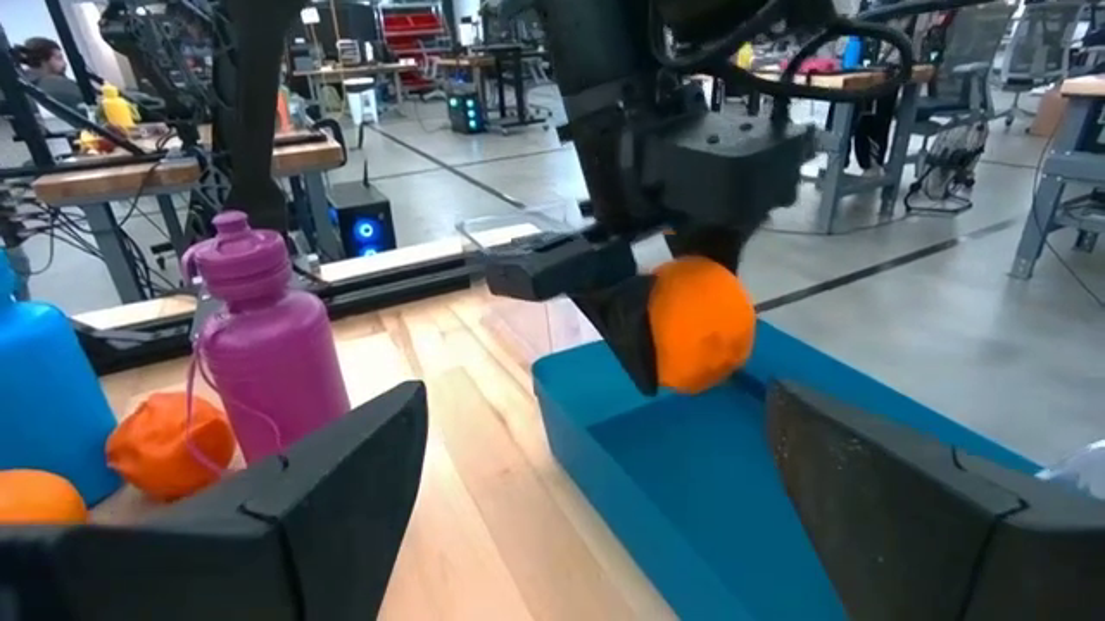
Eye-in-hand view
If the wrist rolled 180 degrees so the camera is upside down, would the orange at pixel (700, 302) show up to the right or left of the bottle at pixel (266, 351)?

Left

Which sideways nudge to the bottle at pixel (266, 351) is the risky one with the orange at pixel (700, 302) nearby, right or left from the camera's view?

Right

